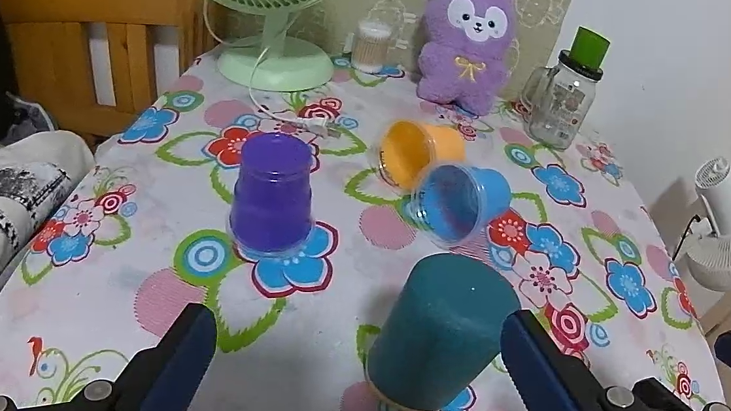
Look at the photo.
Operator: Starting your eye at the orange cup at (411, 146) in the image and moving it to the purple cup at (270, 219), does your gaze move left or right?
Robot: left
Operator: If the photo is trimmed a little at a time from the bottom, which of the blue cup at (441, 334) or the orange cup at (411, 146) gets cut off first?
Robot: the blue cup
Operator: If I'm looking into the lens and want the purple cup at (270, 219) moved next to the orange cup at (411, 146), do I move it to my right or left?
Robot: left
Operator: If a depth image from this camera shows near things brighter, would the blue cup at (441, 334) appear darker than the purple cup at (270, 219)?
Robot: no
